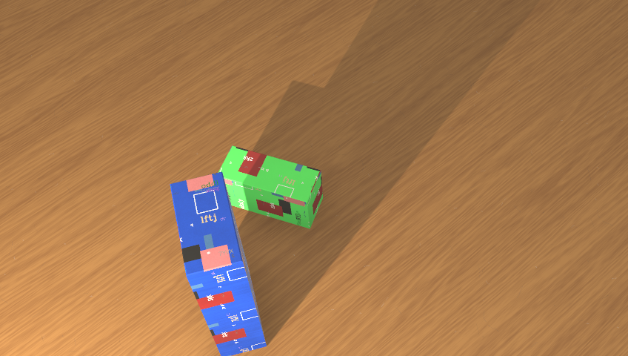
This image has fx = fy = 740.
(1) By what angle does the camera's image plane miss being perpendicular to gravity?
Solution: 34 degrees
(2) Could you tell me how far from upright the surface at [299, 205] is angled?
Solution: 0 degrees
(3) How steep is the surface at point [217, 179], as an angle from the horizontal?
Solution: 0 degrees
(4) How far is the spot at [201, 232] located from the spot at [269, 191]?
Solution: 6.3 in
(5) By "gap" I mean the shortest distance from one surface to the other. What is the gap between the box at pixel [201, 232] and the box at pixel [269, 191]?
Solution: 2.3 in
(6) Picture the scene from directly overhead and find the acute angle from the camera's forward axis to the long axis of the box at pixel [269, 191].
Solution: 65 degrees
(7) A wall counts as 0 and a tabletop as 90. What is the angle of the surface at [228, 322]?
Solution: 0 degrees
